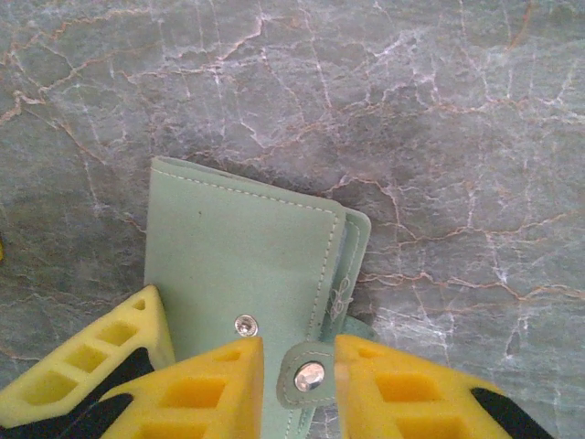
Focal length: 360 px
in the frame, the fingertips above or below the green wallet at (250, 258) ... Below
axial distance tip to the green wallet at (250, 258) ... 0.035 meters
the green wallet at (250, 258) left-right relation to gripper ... Left
